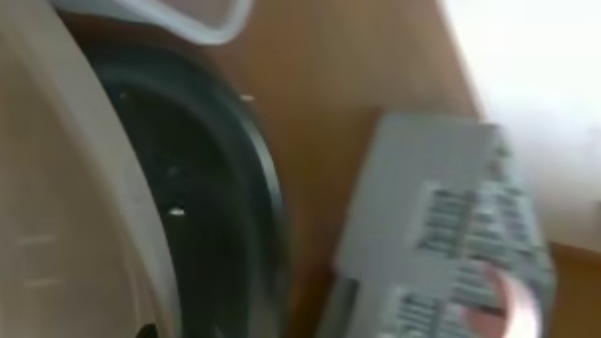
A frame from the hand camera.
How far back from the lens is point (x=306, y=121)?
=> The camera is separated from point (x=306, y=121) by 0.514 m.
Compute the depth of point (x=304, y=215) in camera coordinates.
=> Looking through the camera, point (x=304, y=215) is about 0.535 m away.
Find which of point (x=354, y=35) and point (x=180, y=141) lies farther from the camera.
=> Given point (x=354, y=35) and point (x=180, y=141), the farther one from the lens is point (x=354, y=35).
